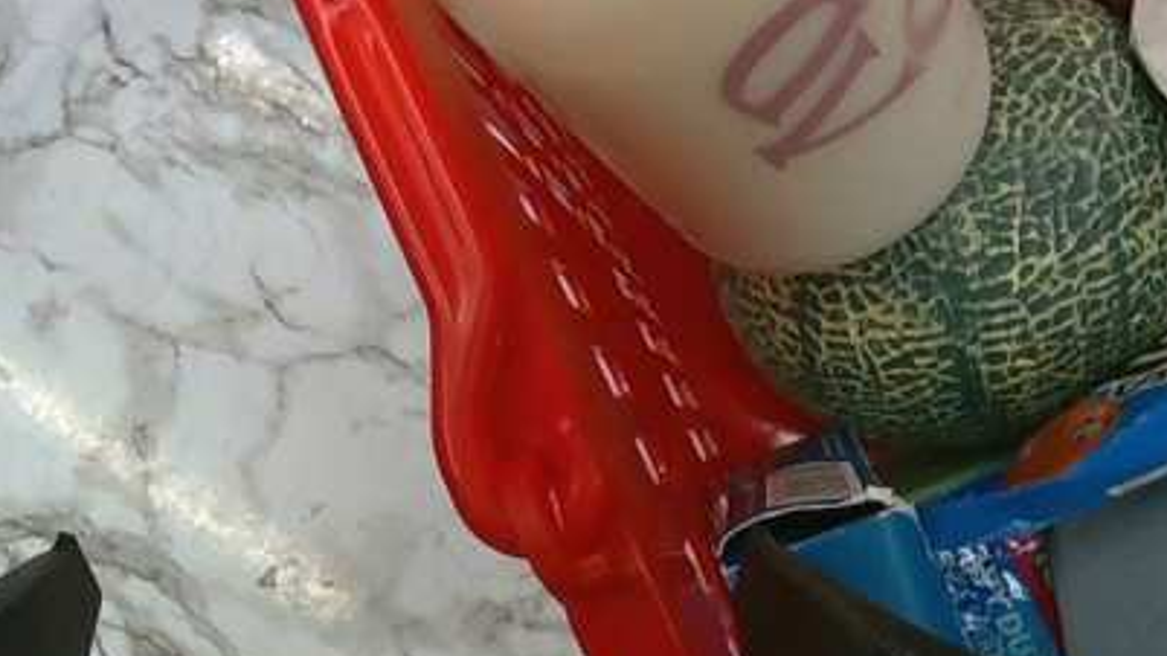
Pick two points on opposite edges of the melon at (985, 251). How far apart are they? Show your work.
Actual size ≈ 10.2 cm
Edges: (835, 419), (1143, 76)
Size in pixels = √((1143 − 835)² + (419 − 76)²) = 461 px
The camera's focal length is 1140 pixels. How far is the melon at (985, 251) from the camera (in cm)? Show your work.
Distance = focal length × actual size ÷ size in pixels = 1140 × 10.2 ÷ 461 = 25.2 cm
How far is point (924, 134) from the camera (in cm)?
21.8
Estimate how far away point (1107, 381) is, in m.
0.26
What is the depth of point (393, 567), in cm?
39.9
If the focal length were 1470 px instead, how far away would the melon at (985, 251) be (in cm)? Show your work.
Distance = focal length × actual size ÷ size in pixels = 1470 × 10.2 ÷ 461 = 32.5 cm
